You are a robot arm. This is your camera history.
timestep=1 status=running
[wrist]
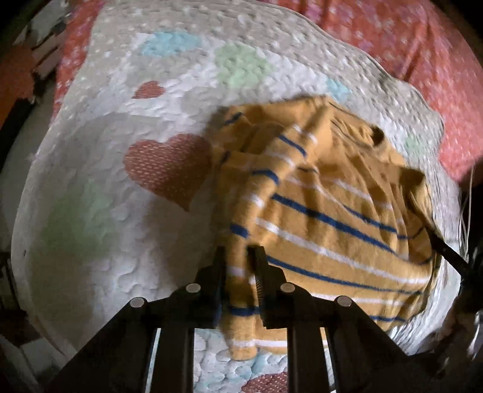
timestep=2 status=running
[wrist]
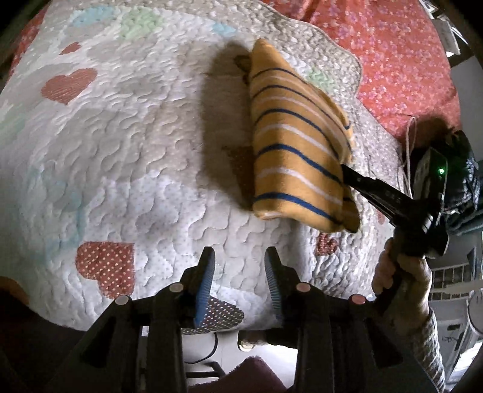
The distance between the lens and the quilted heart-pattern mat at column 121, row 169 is 13.4 cm.
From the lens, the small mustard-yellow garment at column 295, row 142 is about 15.1 cm away.
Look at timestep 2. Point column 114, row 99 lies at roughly 15.5 cm from the camera.
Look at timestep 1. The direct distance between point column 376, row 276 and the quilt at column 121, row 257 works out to 22.4 cm.
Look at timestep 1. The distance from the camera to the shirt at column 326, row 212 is 13.2 cm.
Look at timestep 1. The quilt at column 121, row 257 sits 12.5 cm from the camera.
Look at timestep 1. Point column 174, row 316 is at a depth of 6.0 cm.
